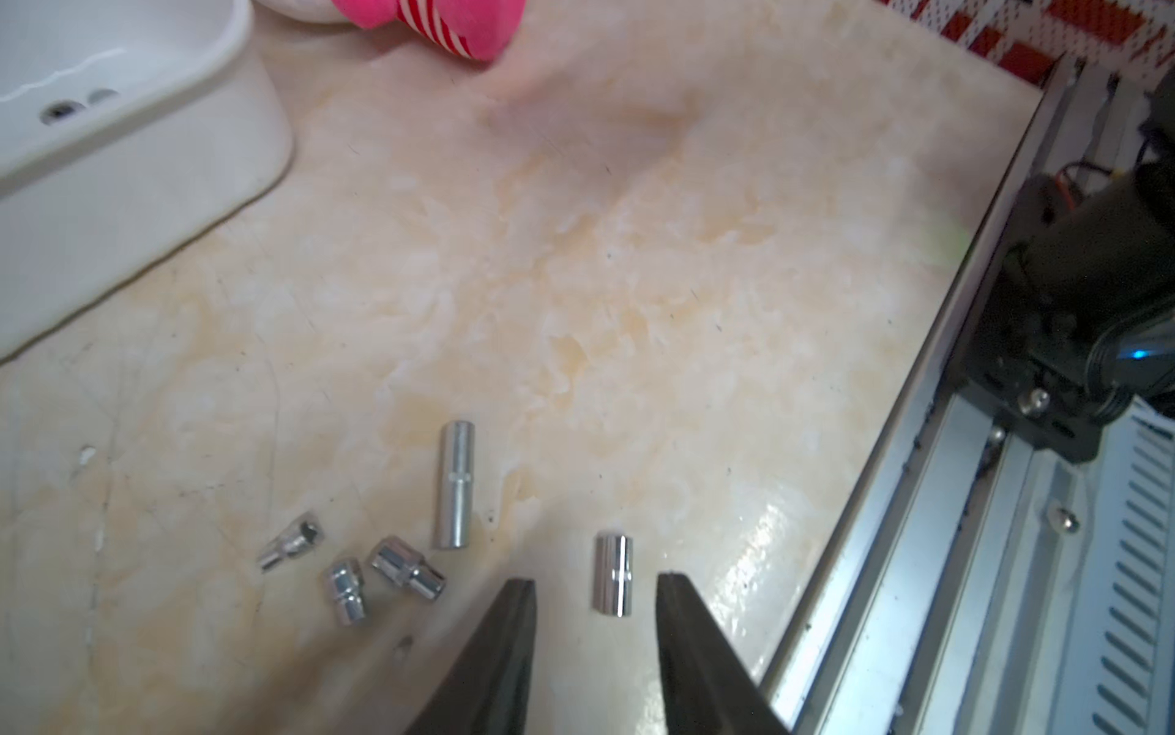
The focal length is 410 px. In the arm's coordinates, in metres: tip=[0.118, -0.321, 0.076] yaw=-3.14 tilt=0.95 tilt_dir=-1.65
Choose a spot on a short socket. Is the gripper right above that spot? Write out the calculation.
Short socket: pixel (612, 576)
Going straight down, the gripper lands at: (572, 594)
Offset right in the image ≈ 0.016 m
Offset up in the image ≈ 0.005 m
Image right, in the arm's axes = (cos(yaw), sin(yaw)) = (cos(-3.14), sin(-3.14)) = (-1.000, -0.002)
Image up, in the arm's axes = (-sin(yaw), cos(yaw)) = (0.002, -1.000)
Move = offset right * image right + offset up * image up = 0.016 * (-1.000, -0.002) + 0.005 * (0.002, -1.000) = (-0.016, -0.005) m
Target = tip + move = (0.118, -0.321) + (-0.016, -0.005) = (0.102, -0.326) m
Distance to move = sqrt((-0.016)^2 + (-0.005)^2) = 0.017 m
Lined up (within 0.02 m)? 0.017 < 0.02, so yes
